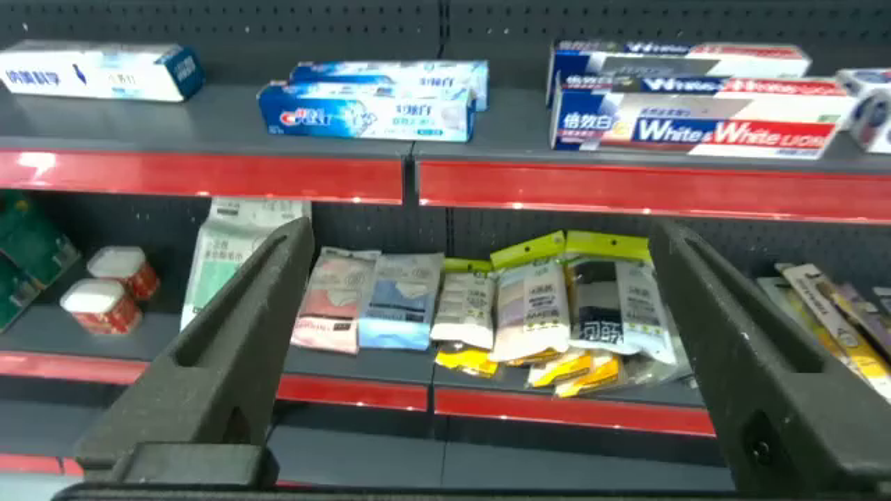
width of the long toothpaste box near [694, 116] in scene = 65 millimeters
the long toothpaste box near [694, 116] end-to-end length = 231 millimeters
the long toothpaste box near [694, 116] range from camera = 377 millimeters
